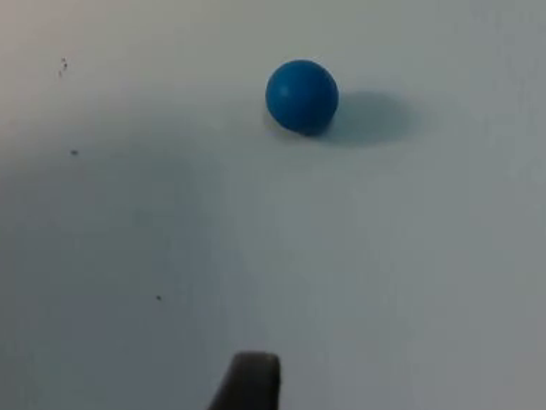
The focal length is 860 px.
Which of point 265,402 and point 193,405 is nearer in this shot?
point 265,402

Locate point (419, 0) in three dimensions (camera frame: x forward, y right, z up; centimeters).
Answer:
(59.4, 10.1, 14.1)

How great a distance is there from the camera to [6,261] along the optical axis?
19.02 inches

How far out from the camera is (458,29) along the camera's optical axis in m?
0.574

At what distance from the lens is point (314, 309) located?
0.451 meters

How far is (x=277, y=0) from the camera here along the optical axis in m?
0.603

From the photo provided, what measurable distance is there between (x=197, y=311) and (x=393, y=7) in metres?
0.265

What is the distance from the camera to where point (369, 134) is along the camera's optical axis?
52.3 cm

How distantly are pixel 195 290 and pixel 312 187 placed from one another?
9.3 centimetres

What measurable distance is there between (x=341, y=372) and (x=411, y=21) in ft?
0.866

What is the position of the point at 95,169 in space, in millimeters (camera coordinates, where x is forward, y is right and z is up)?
(520, -106, 21)

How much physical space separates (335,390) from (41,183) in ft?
0.712

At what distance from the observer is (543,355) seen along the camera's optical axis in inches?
16.81

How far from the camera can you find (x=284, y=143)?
52.2 cm

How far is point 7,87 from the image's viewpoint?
1.862ft

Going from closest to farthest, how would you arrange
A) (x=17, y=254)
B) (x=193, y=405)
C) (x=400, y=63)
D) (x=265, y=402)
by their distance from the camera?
(x=265, y=402) < (x=193, y=405) < (x=17, y=254) < (x=400, y=63)

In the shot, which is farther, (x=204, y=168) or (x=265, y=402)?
(x=204, y=168)

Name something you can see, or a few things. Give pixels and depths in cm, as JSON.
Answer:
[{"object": "blue ball", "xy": [302, 94], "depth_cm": 49.6}]
